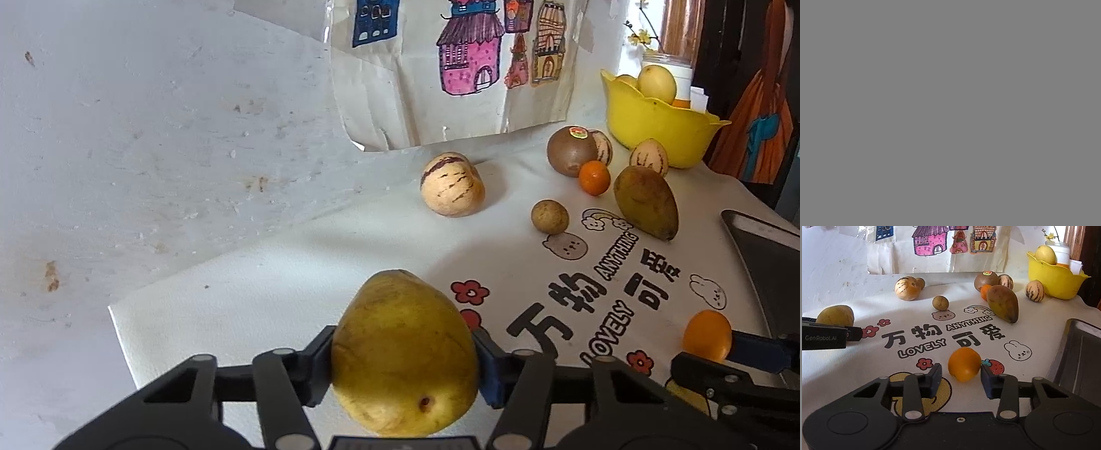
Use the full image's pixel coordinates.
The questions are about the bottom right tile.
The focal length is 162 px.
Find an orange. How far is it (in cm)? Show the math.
Position in the image: (964, 363)
Opposite edges: (952, 352), (975, 375)
Size in the image = sqrt((975 - 952)^2 + (375 - 352)^2) = 33 px
Physical size: about 2.9 cm
Distance from the camera = focal length * physical size / size in the image = 162 * 2.9 / 33 = 14.2 cm
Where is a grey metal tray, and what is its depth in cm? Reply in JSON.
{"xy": [1093, 357], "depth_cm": 20.4}
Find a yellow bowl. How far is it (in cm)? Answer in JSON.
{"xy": [1054, 282], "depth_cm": 36.3}
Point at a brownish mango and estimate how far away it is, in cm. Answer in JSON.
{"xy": [1003, 306], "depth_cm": 25.7}
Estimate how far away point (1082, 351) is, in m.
0.217
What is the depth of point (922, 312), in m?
0.270
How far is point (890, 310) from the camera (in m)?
0.264
